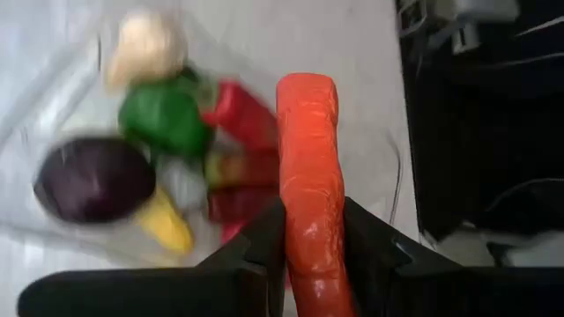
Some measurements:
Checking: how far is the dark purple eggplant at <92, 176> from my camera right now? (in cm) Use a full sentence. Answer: Measured from the camera, the dark purple eggplant at <92, 176> is 18.2 cm away.
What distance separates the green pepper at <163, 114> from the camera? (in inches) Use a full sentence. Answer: The camera sees the green pepper at <163, 114> at a depth of 8.6 in.
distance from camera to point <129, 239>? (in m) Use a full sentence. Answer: From where the picture was taken, point <129, 239> is about 0.262 m away.
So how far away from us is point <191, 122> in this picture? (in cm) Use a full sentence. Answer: The camera sees point <191, 122> at a depth of 22.5 cm.
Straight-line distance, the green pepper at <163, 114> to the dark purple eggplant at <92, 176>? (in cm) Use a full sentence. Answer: Measured point to point, the green pepper at <163, 114> and the dark purple eggplant at <92, 176> are 6.5 cm apart.
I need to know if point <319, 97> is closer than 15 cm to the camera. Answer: Yes.
